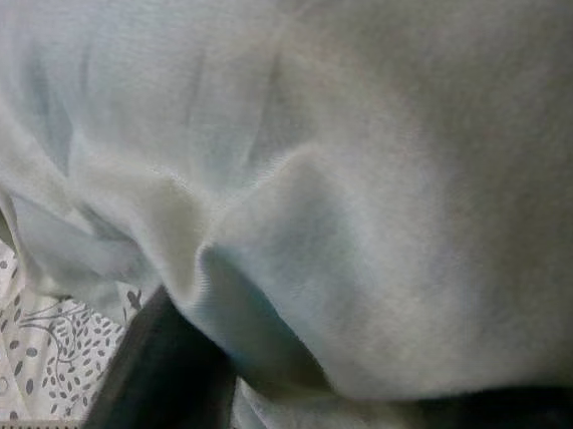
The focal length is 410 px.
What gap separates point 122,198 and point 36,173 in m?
0.051

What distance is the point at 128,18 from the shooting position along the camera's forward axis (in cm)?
6.4

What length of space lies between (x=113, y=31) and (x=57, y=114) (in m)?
0.032

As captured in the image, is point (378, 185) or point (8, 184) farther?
point (8, 184)

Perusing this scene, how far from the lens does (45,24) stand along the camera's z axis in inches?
3.05

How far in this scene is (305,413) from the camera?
83mm

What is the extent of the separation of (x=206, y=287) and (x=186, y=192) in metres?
0.017

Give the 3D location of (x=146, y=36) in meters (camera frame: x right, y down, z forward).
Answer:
(-0.022, -0.028, 0.063)

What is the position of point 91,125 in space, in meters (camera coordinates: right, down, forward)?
(-0.038, -0.017, 0.080)

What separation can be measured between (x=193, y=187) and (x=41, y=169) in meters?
0.062

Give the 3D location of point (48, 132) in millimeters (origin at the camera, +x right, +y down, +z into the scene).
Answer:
(-55, -19, 96)

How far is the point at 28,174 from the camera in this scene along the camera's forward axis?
112 mm

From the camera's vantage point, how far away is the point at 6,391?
0.224 meters

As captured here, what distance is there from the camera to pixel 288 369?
7.2 cm

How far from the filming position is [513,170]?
5.8cm

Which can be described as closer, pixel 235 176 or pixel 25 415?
pixel 235 176

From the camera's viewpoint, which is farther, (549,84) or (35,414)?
(35,414)

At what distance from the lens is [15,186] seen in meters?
0.119

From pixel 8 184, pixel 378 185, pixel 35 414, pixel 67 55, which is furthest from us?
pixel 35 414

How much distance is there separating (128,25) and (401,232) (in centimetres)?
5.2

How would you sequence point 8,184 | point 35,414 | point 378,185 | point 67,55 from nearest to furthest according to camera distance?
point 378,185 → point 67,55 → point 8,184 → point 35,414

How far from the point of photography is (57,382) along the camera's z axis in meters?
0.211
